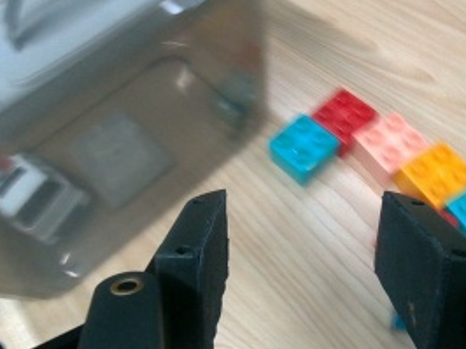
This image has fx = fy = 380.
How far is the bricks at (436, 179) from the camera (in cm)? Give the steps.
Physical size ≈ 3.2 cm
Edge pixels: (417, 153), (451, 199)
Size in the image = √((451 − 417)² + (199 − 153)²) = 57 px
Depth = focal length × physical size ÷ size in the image = 380 × 3.2 ÷ 57 = 21.3 cm
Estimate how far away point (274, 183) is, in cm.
24.4
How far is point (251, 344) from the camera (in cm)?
20.4
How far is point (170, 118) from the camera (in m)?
0.18
